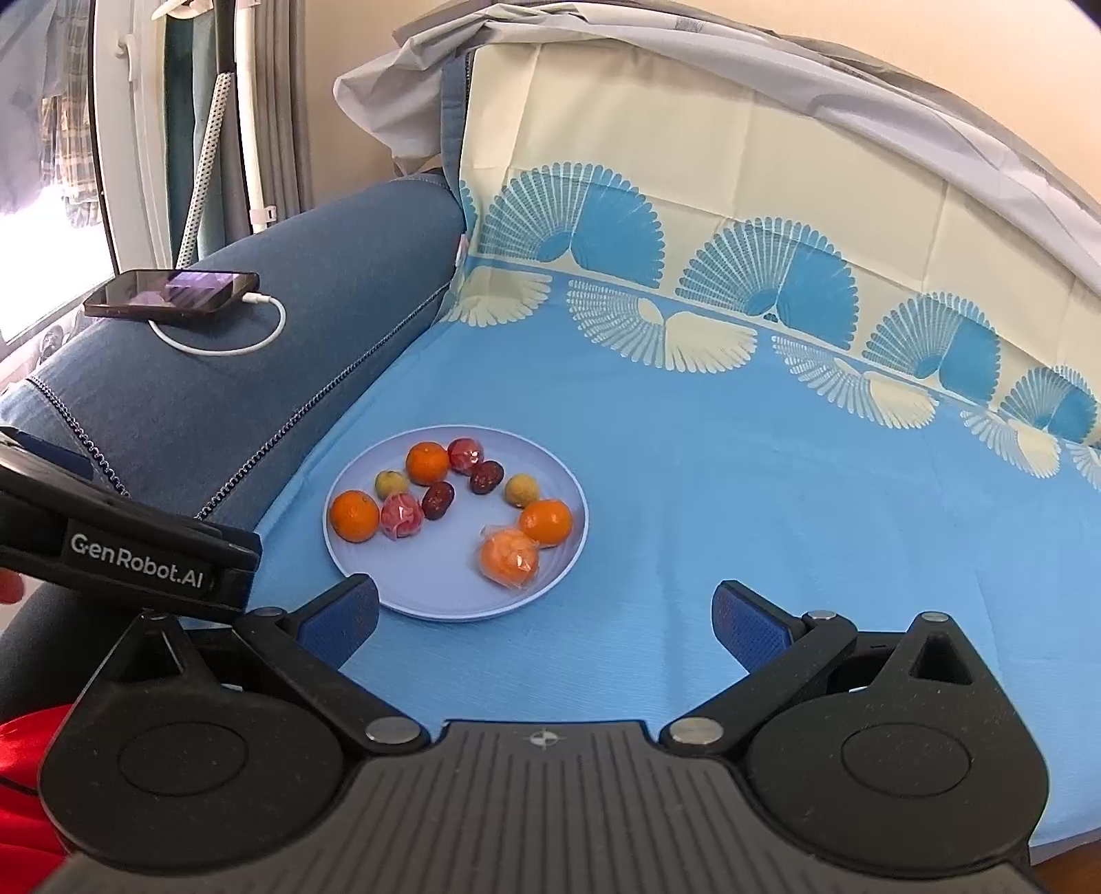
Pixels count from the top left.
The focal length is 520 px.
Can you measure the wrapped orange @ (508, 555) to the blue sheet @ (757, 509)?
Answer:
24 cm.
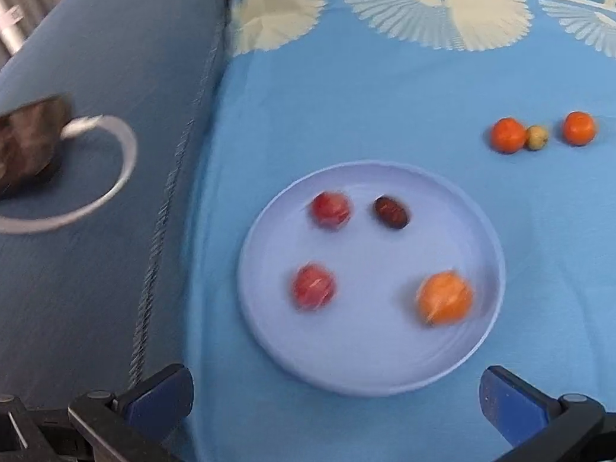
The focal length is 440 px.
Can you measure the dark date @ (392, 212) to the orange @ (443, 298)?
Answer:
9 cm.
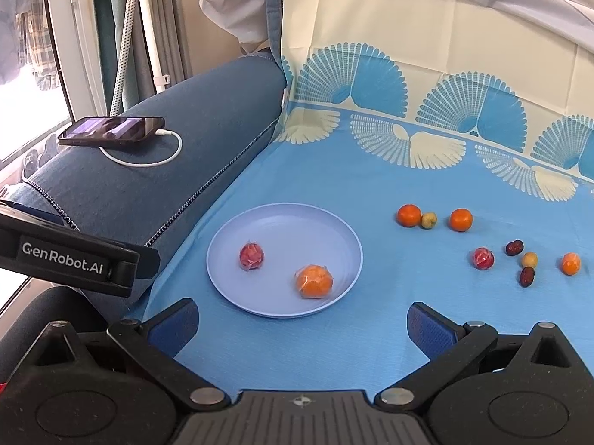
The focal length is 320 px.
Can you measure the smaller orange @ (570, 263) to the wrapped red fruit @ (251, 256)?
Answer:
49 cm.
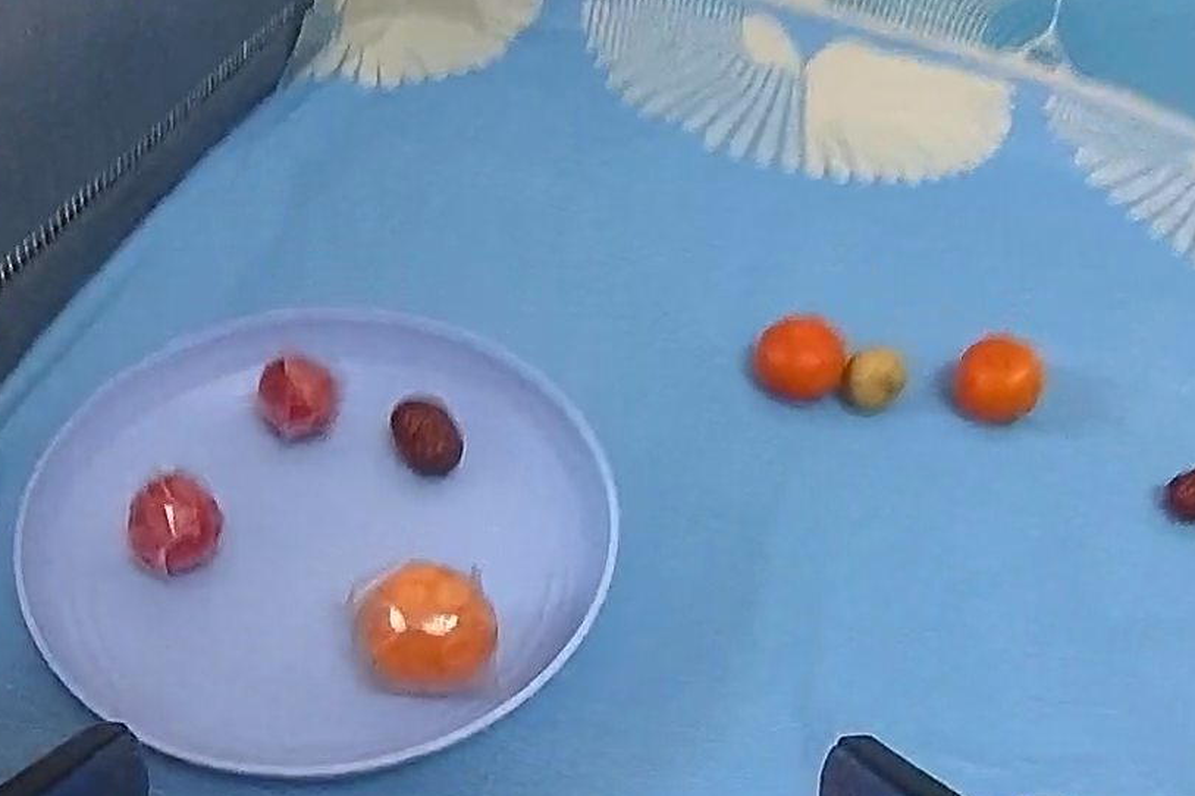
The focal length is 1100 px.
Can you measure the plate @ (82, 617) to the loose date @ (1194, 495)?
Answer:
43 cm.
